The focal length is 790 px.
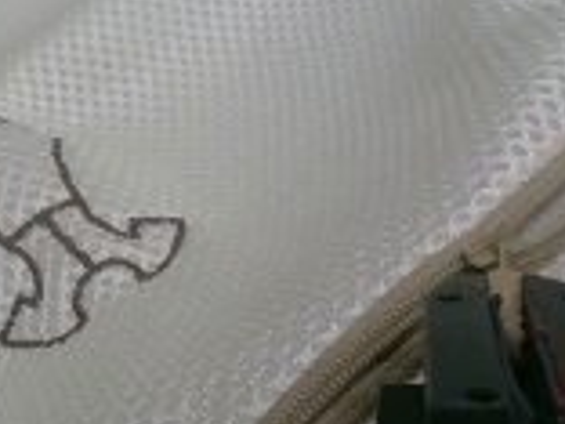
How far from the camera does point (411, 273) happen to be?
122 millimetres

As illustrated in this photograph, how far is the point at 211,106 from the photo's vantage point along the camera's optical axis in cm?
24.8

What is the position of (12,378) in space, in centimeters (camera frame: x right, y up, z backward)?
(-5.8, -3.7, -18.1)

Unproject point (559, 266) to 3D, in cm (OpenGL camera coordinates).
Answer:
(4.7, -0.9, -12.7)

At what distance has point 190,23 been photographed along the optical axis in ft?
0.855

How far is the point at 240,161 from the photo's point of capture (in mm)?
229

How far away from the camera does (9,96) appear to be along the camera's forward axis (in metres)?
0.254

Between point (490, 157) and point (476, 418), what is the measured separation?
80 mm

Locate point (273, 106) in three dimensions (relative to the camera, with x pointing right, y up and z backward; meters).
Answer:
(-0.002, 0.030, -0.241)

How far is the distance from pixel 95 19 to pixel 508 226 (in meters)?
0.172

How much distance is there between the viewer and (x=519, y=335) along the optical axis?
9.3 centimetres

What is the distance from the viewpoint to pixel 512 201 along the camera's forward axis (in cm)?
13.5

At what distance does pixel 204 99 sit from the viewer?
0.822ft

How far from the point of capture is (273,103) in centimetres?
24.2
